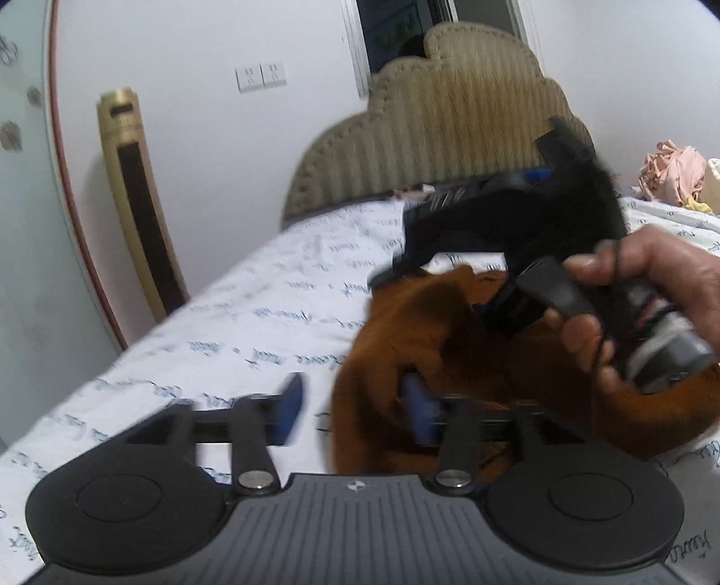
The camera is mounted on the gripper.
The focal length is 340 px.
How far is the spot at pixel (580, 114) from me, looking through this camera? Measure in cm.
150.3 centimeters
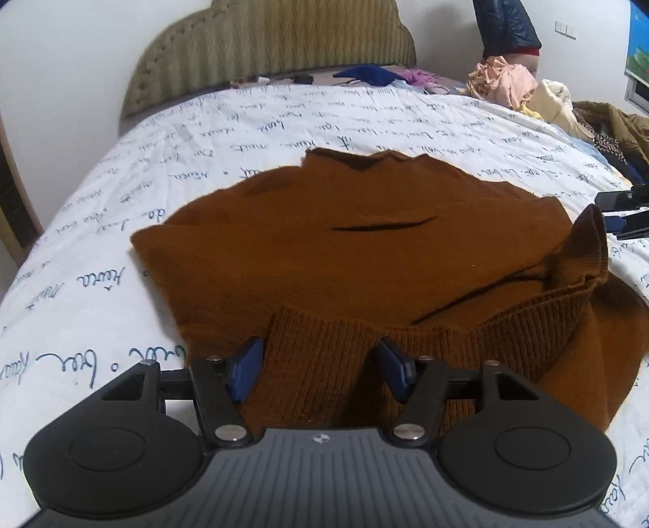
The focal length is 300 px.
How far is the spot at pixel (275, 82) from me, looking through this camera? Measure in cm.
88.0 centimeters
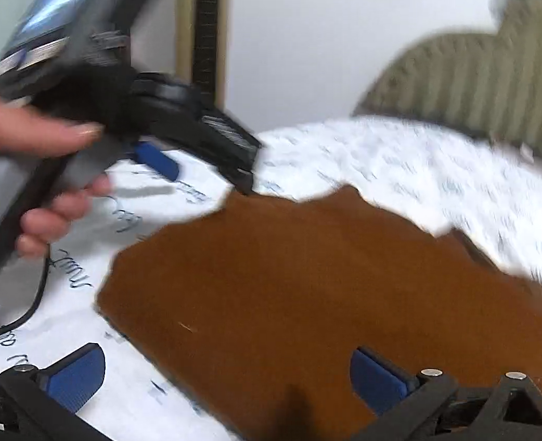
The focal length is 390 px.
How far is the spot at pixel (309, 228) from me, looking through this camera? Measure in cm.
31.2 centimeters
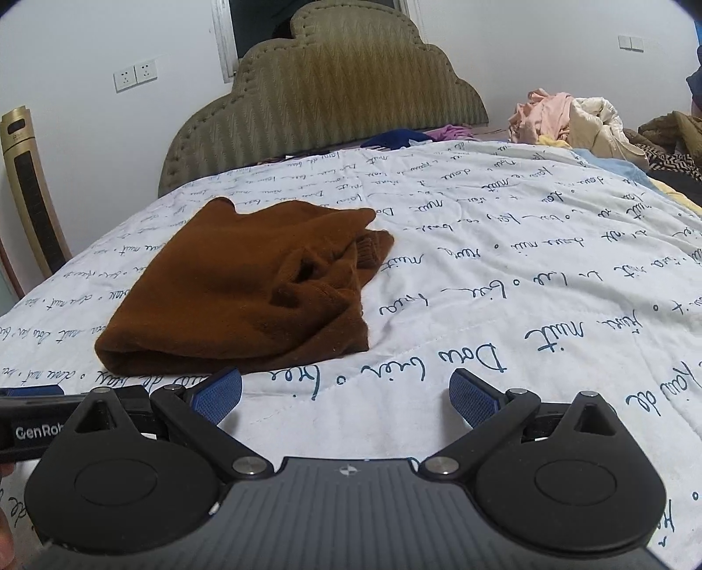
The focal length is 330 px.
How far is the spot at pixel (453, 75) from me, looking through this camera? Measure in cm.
162.5 centimeters
